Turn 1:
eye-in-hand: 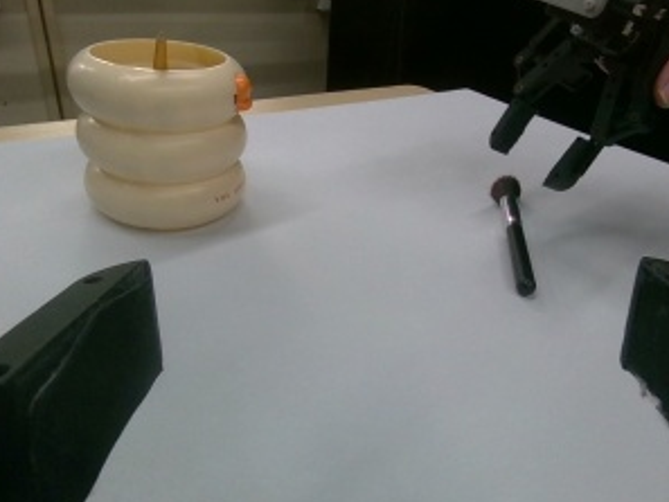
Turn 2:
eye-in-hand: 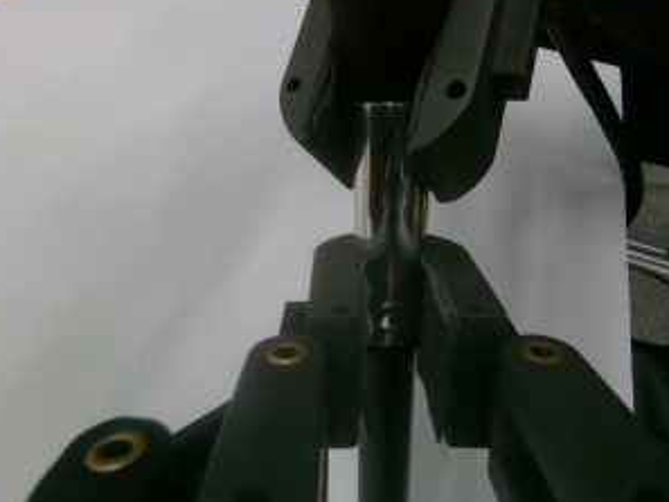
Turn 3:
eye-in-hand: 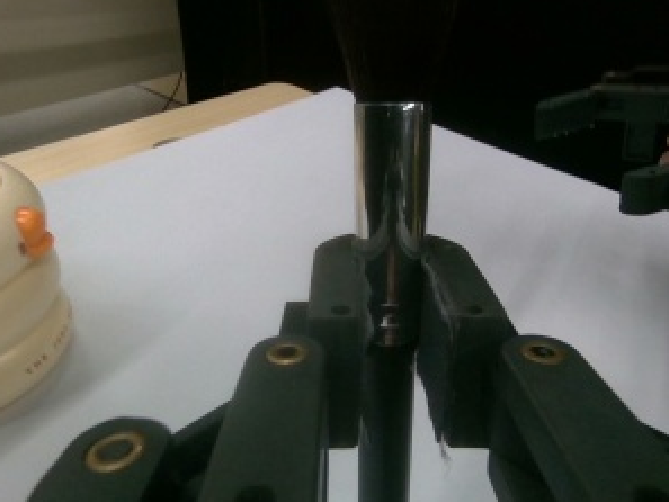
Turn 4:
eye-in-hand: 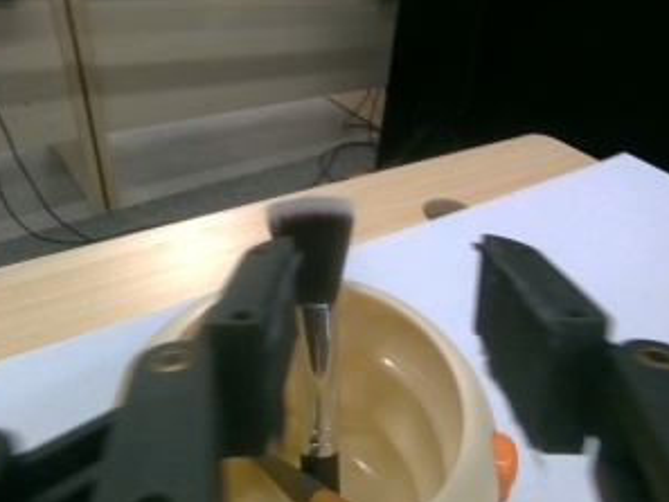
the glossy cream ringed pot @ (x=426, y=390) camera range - 15 cm.
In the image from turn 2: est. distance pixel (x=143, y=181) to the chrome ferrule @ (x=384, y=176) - 21 cm.
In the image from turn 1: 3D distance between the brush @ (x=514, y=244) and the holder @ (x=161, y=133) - 24 cm.
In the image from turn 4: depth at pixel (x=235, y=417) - 8 cm.
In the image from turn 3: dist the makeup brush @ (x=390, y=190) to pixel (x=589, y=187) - 49 cm.
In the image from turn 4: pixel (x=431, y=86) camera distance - 139 cm.
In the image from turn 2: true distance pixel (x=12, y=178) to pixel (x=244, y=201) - 12 cm.
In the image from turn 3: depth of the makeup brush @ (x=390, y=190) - 9 cm.
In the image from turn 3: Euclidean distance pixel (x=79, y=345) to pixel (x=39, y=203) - 9 cm.
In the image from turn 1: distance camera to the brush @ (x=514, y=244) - 33 cm.
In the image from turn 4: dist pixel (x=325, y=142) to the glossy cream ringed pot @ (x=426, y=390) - 194 cm.
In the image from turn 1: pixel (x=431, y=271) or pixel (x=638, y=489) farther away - Pixel (x=431, y=271).
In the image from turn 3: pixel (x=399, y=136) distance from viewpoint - 8 cm.
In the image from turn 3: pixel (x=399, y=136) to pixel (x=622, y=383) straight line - 29 cm.
